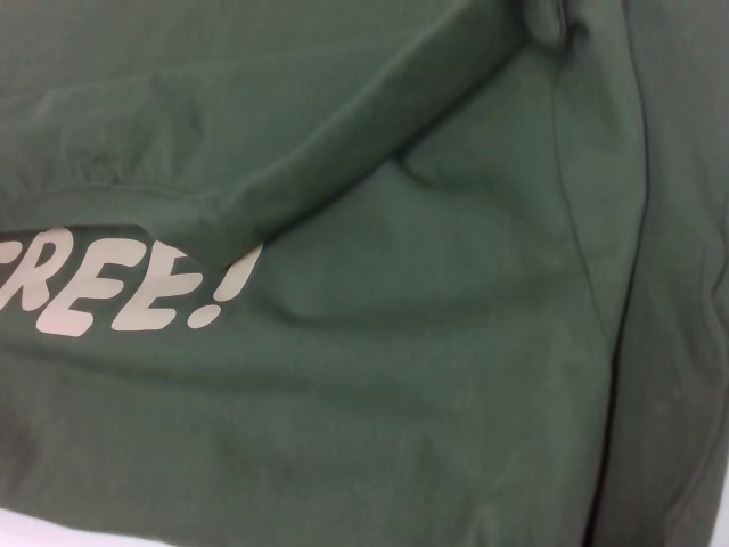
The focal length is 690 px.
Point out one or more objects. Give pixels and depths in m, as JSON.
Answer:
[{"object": "lettering", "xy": [96, 287], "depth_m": 0.313}]

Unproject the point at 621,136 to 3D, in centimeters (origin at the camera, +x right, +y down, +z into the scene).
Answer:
(8.5, -4.7, 23.6)

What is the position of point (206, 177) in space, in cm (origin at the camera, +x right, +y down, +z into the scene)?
(-7.3, -4.4, 30.8)

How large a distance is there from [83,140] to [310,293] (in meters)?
0.17

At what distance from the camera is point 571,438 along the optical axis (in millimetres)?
204

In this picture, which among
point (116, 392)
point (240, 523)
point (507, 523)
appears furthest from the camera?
point (116, 392)

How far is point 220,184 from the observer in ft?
0.99

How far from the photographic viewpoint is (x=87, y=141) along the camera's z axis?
355 mm

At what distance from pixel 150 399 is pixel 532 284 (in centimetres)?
15.5

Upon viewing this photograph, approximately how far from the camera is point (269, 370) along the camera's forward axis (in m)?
0.26

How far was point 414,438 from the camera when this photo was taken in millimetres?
224

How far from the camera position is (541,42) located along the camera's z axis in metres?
0.26

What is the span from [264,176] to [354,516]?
0.13 meters

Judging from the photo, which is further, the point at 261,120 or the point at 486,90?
the point at 261,120

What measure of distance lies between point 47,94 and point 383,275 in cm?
24.9

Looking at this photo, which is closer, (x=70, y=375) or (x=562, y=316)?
(x=562, y=316)

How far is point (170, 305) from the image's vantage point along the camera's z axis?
0.955 feet

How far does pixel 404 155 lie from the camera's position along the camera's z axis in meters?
0.27
